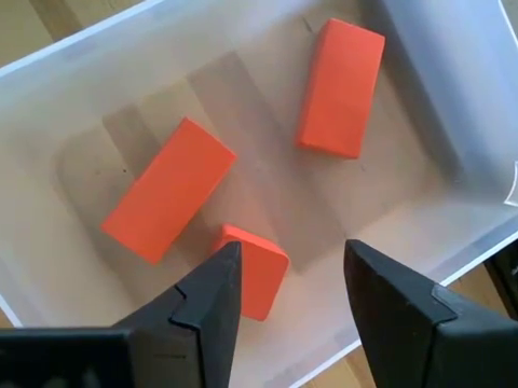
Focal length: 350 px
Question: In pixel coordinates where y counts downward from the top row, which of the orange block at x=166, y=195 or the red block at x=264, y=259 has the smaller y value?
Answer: the orange block

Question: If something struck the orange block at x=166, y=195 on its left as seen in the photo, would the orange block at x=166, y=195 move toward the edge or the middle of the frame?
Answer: the middle

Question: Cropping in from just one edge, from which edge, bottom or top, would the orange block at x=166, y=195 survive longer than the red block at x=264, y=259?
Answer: bottom

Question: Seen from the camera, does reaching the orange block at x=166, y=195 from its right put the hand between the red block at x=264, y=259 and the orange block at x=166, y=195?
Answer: yes

